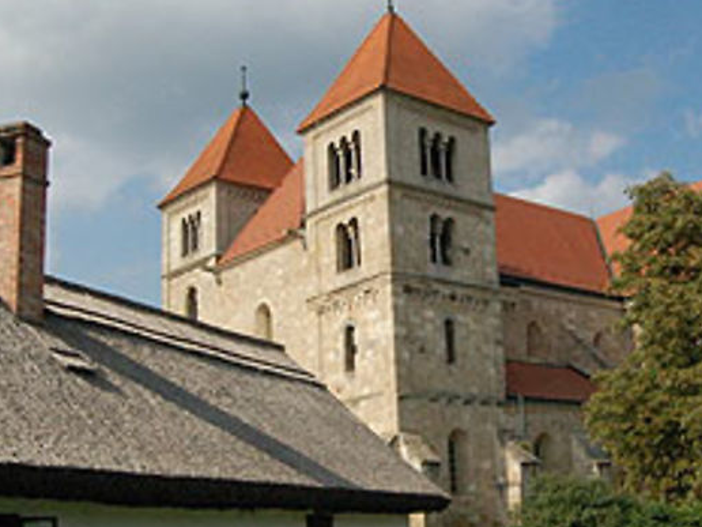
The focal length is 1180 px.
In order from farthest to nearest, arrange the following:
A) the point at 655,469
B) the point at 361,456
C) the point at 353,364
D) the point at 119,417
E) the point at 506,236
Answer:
the point at 506,236, the point at 353,364, the point at 655,469, the point at 361,456, the point at 119,417

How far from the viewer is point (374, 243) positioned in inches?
1494

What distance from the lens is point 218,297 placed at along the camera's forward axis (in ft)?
152

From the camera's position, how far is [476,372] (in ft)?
126

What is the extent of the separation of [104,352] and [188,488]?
3.50m

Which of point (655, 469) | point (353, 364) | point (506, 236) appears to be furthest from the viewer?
point (506, 236)

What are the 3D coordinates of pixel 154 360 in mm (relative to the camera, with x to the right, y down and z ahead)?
(-2934, 1452, 17956)

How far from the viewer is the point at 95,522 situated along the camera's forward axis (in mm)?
13685

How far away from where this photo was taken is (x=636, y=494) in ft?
95.5

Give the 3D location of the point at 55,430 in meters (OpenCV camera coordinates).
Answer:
(-3.22, 1.83, 13.16)

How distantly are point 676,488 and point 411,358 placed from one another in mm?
10543

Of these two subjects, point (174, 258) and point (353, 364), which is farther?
point (174, 258)

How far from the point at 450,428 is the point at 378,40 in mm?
13894

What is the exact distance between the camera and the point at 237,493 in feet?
48.7

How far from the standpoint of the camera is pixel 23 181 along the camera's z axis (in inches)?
633

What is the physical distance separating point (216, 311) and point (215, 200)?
460 cm

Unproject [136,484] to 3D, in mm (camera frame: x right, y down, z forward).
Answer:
(-2373, 2454, 13304)

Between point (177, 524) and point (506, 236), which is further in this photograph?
point (506, 236)

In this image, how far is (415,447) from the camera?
35.3 m

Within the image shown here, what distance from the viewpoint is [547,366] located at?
142 ft

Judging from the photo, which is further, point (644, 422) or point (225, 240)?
point (225, 240)

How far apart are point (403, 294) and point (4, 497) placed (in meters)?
25.5

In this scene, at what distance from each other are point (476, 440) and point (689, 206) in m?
11.0
